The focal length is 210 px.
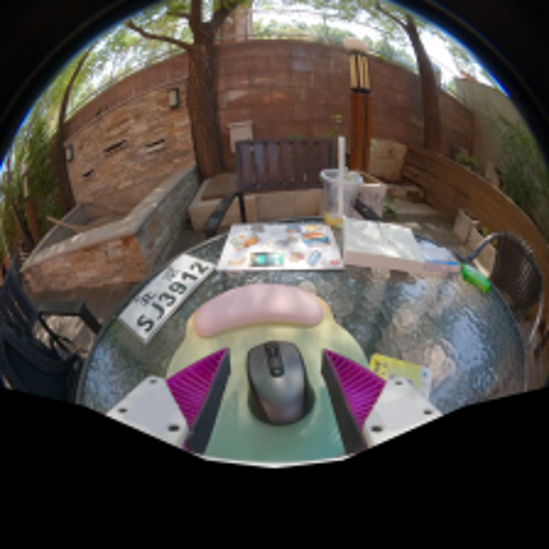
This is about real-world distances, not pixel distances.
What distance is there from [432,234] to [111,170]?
14.682 feet

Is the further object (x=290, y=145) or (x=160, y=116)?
(x=160, y=116)

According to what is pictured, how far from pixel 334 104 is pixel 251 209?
2217mm

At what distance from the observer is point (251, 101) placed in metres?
2.246

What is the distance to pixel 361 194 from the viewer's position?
1.462 meters

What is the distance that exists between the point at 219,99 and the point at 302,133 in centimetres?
133.8

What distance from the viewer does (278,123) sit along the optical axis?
8.251ft

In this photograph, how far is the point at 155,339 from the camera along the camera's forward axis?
249 millimetres

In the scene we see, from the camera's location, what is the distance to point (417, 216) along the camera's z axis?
6.985 ft

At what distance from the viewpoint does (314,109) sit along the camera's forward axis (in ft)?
7.804

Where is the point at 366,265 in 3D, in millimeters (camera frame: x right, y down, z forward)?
(154, -13, 339)

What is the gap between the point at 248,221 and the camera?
2.065 metres

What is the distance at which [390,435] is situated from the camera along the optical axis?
0.055m

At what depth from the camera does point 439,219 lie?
2133mm

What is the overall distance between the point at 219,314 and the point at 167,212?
1.830m

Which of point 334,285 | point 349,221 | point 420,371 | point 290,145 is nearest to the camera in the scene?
point 420,371

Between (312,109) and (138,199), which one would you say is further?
(138,199)

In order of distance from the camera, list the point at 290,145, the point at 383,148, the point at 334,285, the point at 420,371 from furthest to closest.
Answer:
the point at 383,148
the point at 290,145
the point at 334,285
the point at 420,371

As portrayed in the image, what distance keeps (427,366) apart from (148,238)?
1693 millimetres

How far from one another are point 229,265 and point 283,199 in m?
1.854

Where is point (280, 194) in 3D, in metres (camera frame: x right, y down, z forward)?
(0.058, -0.781, 2.026)

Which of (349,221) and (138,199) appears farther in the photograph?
(138,199)

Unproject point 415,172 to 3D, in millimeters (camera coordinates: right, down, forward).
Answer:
(2214, -1590, 2540)
